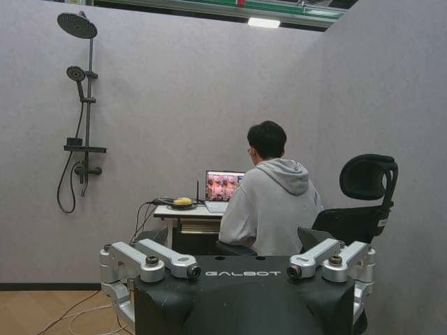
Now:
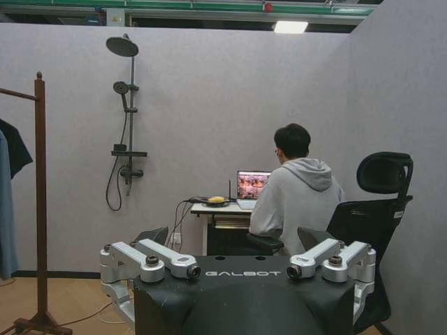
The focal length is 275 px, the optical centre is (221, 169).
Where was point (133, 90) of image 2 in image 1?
[91, 77]
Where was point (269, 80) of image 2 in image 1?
[242, 75]
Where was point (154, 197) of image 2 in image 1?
[113, 198]
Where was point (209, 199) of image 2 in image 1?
[174, 201]
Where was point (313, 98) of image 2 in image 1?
[286, 96]
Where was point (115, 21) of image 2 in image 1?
[74, 2]
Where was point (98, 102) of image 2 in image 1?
[49, 90]
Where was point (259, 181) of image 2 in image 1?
[229, 182]
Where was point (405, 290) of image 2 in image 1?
[377, 297]
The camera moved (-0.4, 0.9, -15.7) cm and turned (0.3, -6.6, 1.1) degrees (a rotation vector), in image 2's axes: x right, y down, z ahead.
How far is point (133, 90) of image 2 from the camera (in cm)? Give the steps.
Same point in image 1: (91, 77)
Lens distortion: small
With the camera's turn undone = (91, 77) rotated by (-0.3, 6.6, -1.1) degrees = (126, 85)
Parallax in x = 126 − 133 = -7 px, too small to triangulate
Depth by eye ≈ 231.0 cm
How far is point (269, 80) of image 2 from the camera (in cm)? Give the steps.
Same point in image 1: (242, 75)
Lens distortion: small
With the camera's turn undone = (242, 75) rotated by (-0.3, 6.6, -1.1) degrees = (272, 74)
Parallax in y = 74 − 80 = -6 px, too small to triangulate
Depth by eye ≈ 231.5 cm
